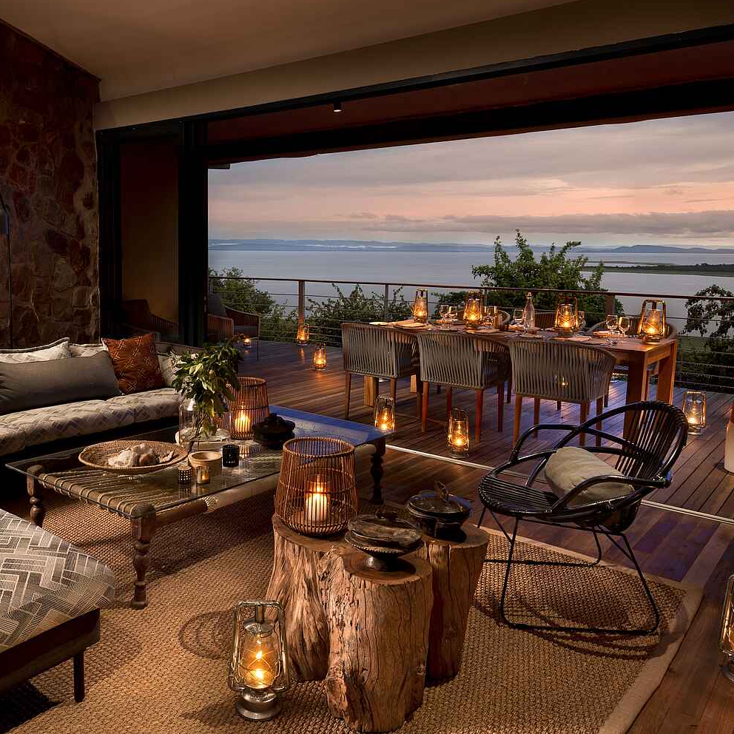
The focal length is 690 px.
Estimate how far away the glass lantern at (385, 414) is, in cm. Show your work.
Edge pixels: (385, 394), (384, 432)
True size ≈ 30.3 cm
Size in the image = sqrt((385 - 384)^2 + (432 - 394)^2) = 38 px
Distance = focal length * true size / size in the image = 690 * 30.3 / 38 = 550.2 cm
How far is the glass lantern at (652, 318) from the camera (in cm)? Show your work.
Edge pixels: (652, 298), (652, 341)
True size ≈ 33.8 cm
Size in the image = 341 - 298 = 43 px
Distance = focal length * true size / size in the image = 690 * 33.8 / 43 = 542.4 cm
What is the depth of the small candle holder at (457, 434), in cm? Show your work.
Edge pixels: (457, 407), (457, 455)
True size ≈ 34.4 cm
Size in the image = 455 - 407 = 48 px
Distance = focal length * true size / size in the image = 690 * 34.4 / 48 = 494.5 cm
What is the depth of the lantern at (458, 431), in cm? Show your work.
Edge pixels: (457, 407), (457, 455)
True size ≈ 34.5 cm
Size in the image = 455 - 407 = 48 px
Distance = focal length * true size / size in the image = 690 * 34.5 / 48 = 495.9 cm
